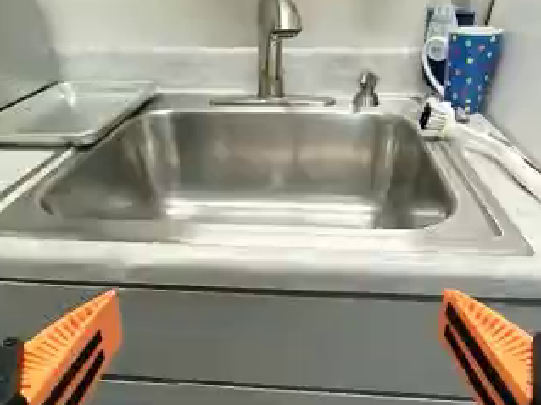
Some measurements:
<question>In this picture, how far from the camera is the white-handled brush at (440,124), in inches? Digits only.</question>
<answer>24.9</answer>
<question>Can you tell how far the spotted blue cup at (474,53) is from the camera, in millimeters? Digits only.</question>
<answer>689</answer>
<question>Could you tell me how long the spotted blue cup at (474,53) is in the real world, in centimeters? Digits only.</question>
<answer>14.4</answer>
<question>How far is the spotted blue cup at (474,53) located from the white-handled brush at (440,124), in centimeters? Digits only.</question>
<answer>16.6</answer>
